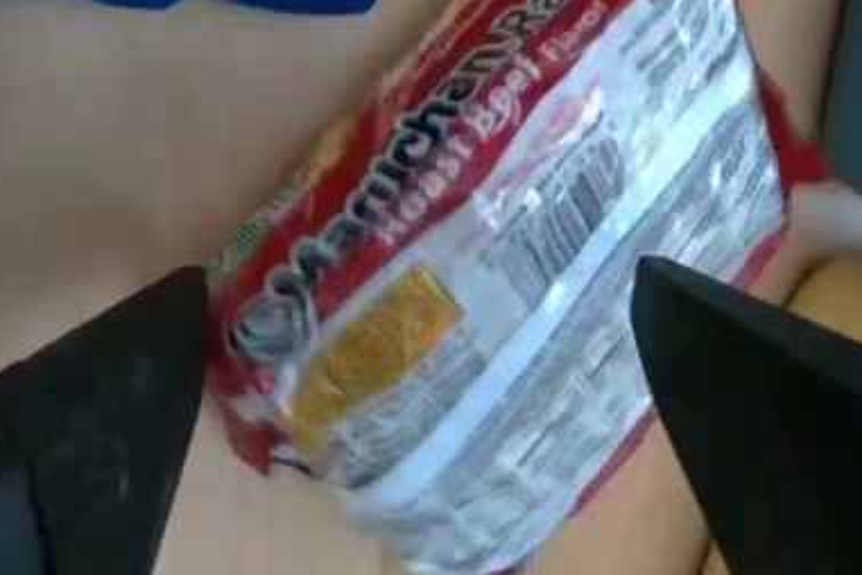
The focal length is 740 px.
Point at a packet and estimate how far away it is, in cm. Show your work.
Pixel: (559, 148)
Edge pixels: (312, 472), (736, 14)
Size in pixels = sqrt((736 - 312)^2 + (472 - 14)^2) = 624 px
Physical size ≈ 11.4 cm
Depth = focal length * physical size / size in pixels = 740 * 11.4 / 624 = 13.5 cm
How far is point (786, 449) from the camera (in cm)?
7.4
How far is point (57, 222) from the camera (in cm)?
11.0
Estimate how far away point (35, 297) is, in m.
0.111
